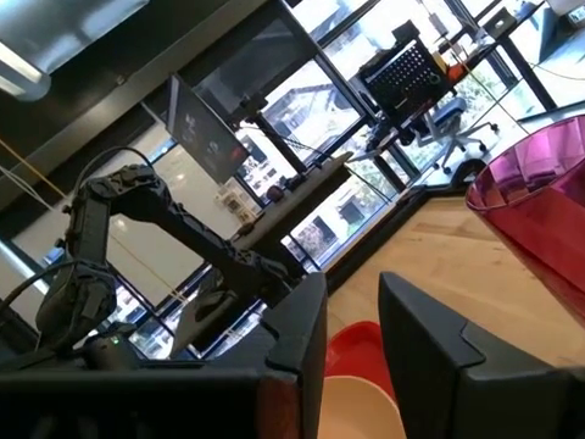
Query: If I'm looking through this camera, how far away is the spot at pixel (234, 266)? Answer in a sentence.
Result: From the lens, the spot at pixel (234, 266) is about 28.3 inches away.
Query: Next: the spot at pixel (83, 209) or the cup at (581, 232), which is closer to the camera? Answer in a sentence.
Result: Between the cup at (581, 232) and the spot at pixel (83, 209), the nearer to the camera turns out to be the cup at (581, 232).
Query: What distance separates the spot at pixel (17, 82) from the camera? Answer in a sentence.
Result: From where the picture was taken, the spot at pixel (17, 82) is about 87.7 inches away.
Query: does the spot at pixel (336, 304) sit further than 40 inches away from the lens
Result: no
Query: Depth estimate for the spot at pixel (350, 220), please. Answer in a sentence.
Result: The distance from the camera to the spot at pixel (350, 220) is 130.7 inches.
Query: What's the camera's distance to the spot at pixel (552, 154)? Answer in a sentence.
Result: Relative to the camera, the spot at pixel (552, 154) sits at a depth of 9.8 inches.
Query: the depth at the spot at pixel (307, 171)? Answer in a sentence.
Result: In this image, the depth of the spot at pixel (307, 171) is roughly 59.1 inches.
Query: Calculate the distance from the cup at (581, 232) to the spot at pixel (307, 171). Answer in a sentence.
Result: distance from the cup at (581, 232) to the spot at pixel (307, 171) is roughly 51.7 inches
